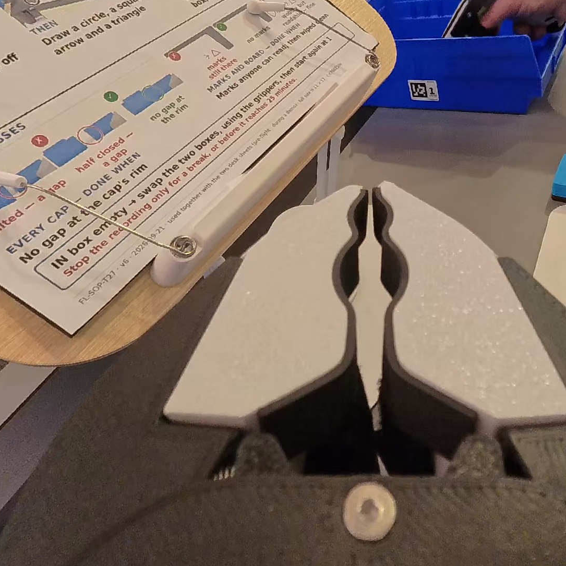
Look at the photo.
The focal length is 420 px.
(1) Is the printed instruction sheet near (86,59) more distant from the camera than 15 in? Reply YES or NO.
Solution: NO
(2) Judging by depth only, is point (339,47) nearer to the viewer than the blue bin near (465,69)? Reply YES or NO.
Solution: YES
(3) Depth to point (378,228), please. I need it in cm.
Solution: Estimated at 11.7 cm.
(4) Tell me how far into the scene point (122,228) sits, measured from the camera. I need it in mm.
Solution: It's 220 mm away.
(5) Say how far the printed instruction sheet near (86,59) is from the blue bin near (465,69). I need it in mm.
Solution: 394 mm
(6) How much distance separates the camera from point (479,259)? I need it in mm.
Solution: Point (479,259) sits about 87 mm away.
